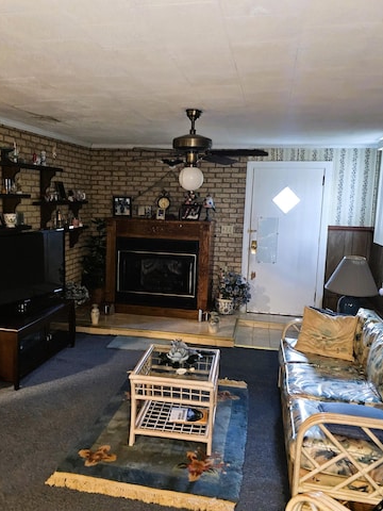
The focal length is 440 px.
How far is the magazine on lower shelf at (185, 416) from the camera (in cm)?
309.8
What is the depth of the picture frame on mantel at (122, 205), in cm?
627.3
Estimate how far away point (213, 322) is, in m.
5.285
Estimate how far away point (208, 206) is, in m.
6.043
